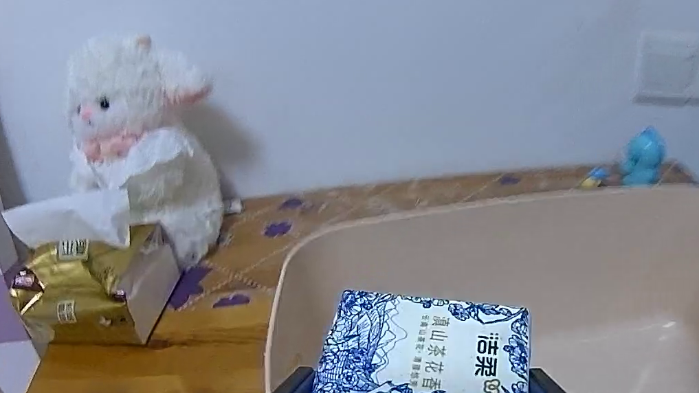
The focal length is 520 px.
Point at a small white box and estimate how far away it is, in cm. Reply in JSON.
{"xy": [411, 373], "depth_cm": 13.9}
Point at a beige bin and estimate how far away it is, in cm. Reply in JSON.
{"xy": [636, 286], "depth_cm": 35.0}
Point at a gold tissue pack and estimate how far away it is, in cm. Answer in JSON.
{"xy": [75, 289], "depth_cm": 35.2}
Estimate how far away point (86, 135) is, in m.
0.386
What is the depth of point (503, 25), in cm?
51.4
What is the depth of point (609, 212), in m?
0.316
